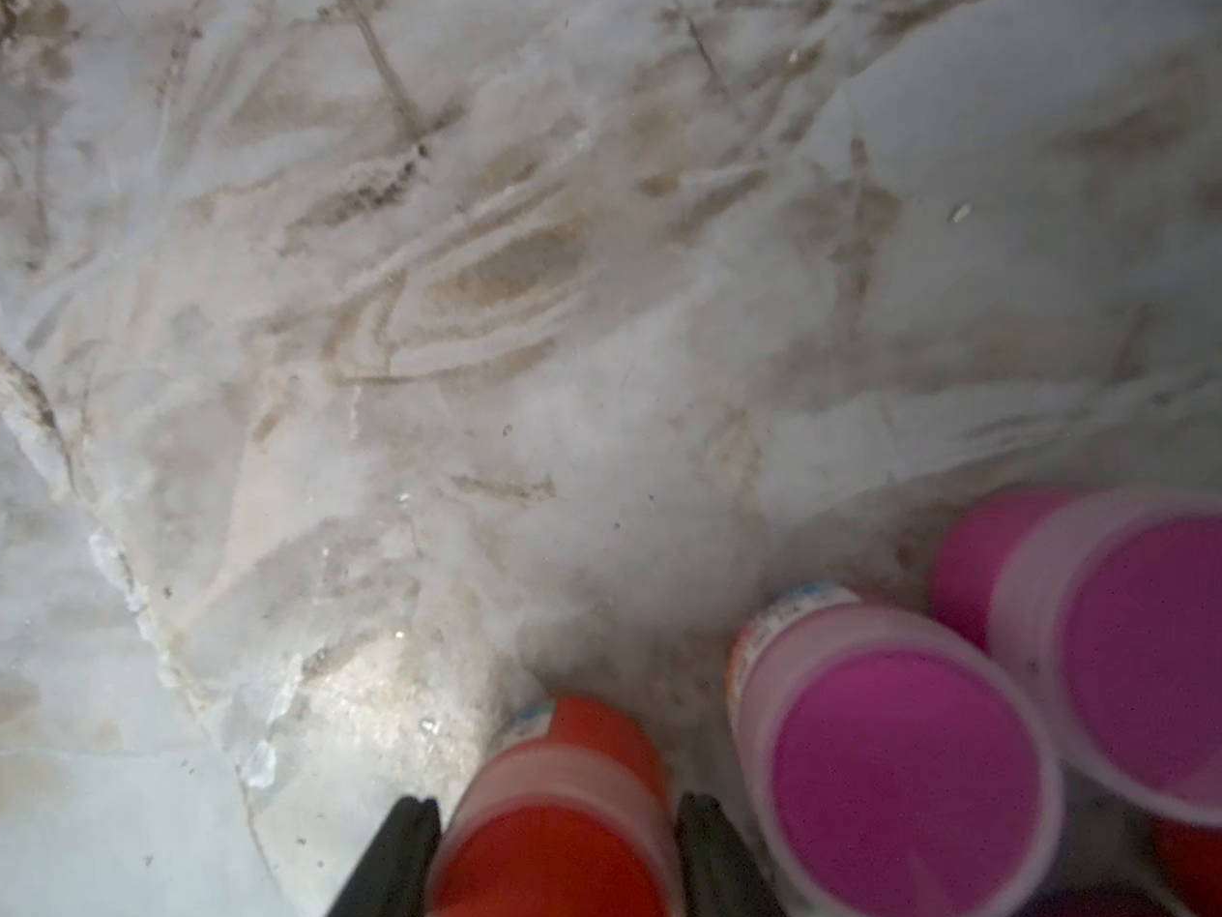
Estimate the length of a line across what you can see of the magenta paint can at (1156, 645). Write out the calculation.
Physical span ≈ 3.2 cm
Endpoints: (1109, 788), (1207, 493)
Span in pixels = √((1207 − 1109)² + (788 − 493)²) = 311 px
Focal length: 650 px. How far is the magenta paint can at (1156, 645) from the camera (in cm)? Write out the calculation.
Distance = focal length × physical span ÷ span in pixels = 650 × 3.2 ÷ 311 = 6.7 cm
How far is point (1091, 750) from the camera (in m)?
0.072
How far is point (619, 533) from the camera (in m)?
0.113
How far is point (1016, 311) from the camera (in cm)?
10.4
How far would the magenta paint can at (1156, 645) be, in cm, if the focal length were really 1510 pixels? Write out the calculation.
Distance = focal length × physical span ÷ span in pixels = 1510 × 3.2 ÷ 311 = 15.5 cm
